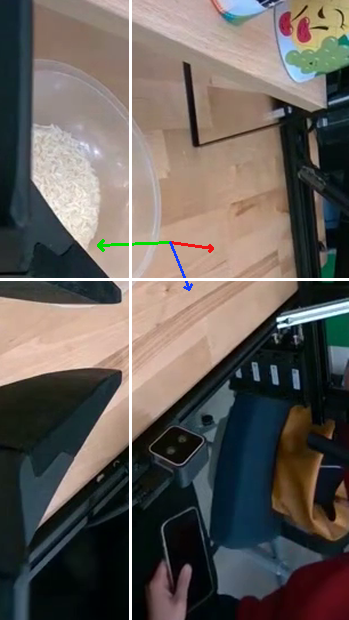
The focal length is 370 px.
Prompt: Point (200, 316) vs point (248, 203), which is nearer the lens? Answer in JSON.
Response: {"answer": "point (200, 316)"}

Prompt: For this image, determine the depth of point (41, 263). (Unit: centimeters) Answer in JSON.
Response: {"answer_cm": 6.1}

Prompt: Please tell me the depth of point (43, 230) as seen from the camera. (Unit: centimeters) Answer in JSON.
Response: {"answer_cm": 6.1}

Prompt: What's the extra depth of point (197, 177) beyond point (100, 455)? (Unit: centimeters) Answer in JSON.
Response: {"answer_cm": 10.2}

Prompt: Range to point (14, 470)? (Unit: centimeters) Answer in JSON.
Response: {"answer_cm": 5.4}

